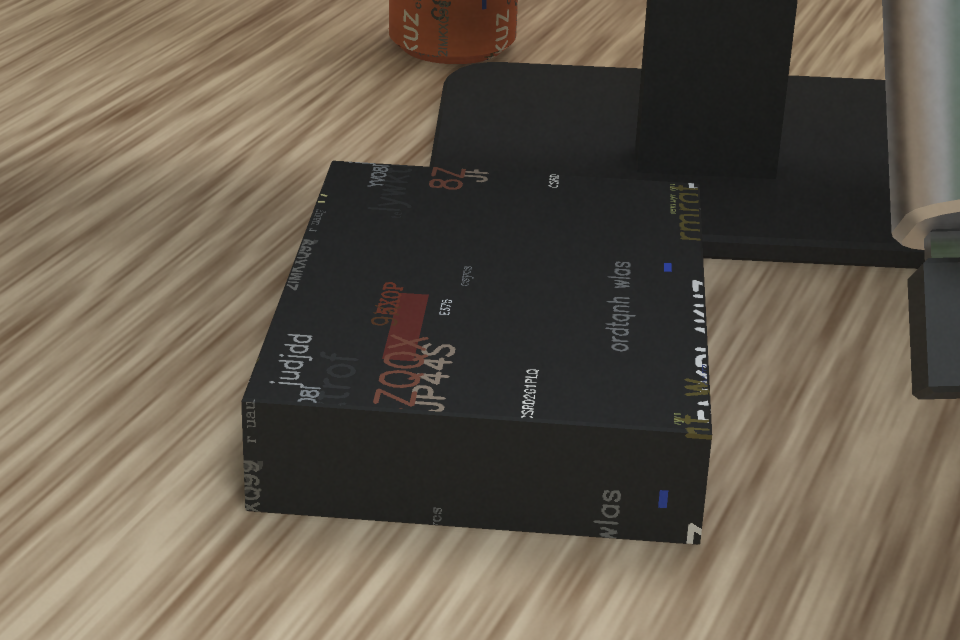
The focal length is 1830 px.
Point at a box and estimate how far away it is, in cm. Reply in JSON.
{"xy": [489, 356], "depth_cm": 53.9}
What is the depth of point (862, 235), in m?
0.683
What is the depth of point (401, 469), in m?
0.521
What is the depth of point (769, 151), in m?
0.719
